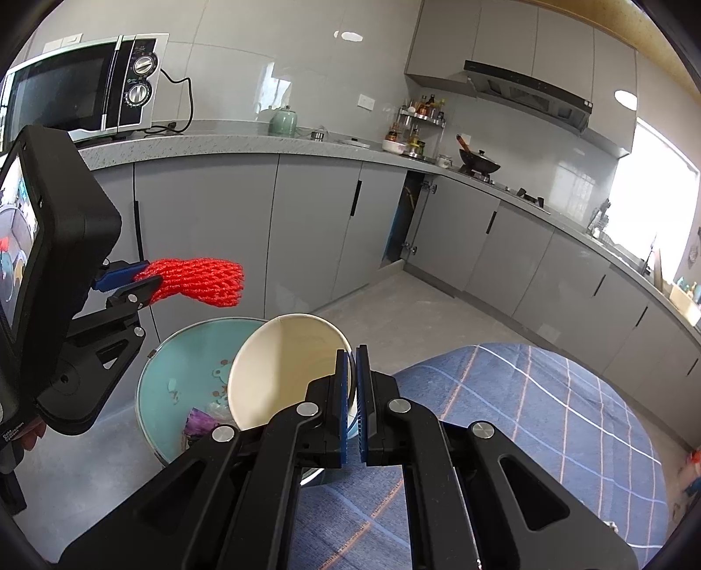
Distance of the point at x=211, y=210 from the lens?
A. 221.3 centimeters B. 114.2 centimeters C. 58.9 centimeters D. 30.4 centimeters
C
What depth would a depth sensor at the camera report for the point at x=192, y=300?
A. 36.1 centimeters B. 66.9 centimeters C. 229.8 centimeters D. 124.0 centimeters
B
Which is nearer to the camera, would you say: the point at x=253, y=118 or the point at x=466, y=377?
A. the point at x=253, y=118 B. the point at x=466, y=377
B
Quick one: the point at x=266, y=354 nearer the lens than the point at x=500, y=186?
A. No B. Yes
B
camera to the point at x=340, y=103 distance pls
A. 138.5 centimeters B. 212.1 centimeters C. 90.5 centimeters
A
